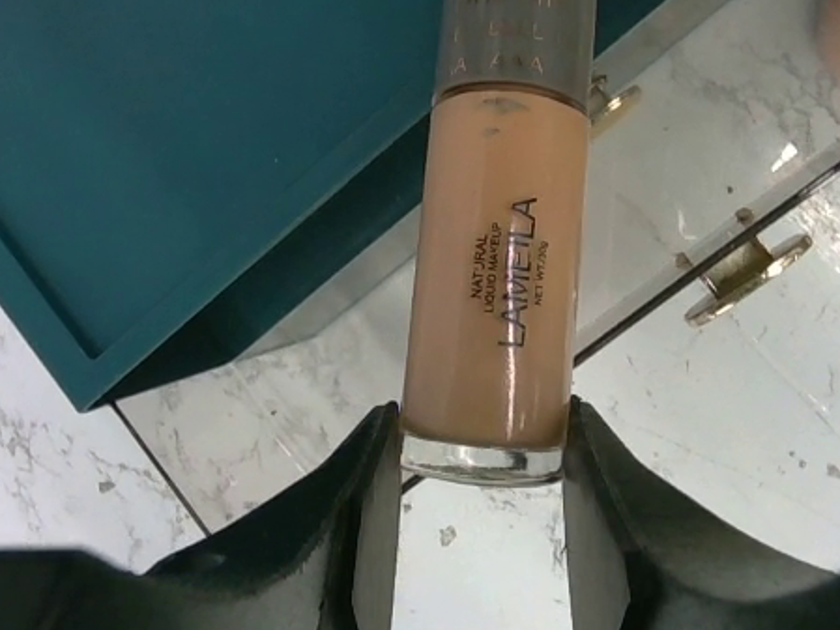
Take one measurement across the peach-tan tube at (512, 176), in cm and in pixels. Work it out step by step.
Actual span ≈ 2.9 cm
Opposite edges: (427, 169), (582, 183)
Apparent span = √((582 - 427)² + (183 - 169)²) = 156 px
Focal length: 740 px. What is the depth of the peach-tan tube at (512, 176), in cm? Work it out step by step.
Distance = focal length · actual span / apparent span = 740 · 2.9 / 156 = 13.8 cm
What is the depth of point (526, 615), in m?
0.36
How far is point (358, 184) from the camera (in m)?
0.26
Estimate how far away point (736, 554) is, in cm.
7.3
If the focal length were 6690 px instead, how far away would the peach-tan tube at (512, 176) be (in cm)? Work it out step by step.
Distance = focal length · actual span / apparent span = 6690 · 2.9 / 156 = 124.4 cm
